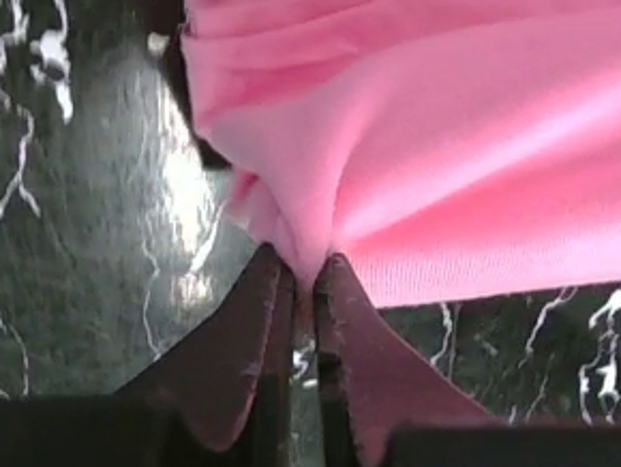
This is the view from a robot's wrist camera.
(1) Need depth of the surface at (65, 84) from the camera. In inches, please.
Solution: 9.8 inches
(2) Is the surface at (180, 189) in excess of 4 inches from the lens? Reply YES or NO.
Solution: YES
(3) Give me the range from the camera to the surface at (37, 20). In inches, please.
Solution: 9.4 inches
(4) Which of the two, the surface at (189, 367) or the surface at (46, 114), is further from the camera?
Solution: The surface at (46, 114)
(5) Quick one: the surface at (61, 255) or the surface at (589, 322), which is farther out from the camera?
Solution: The surface at (589, 322)
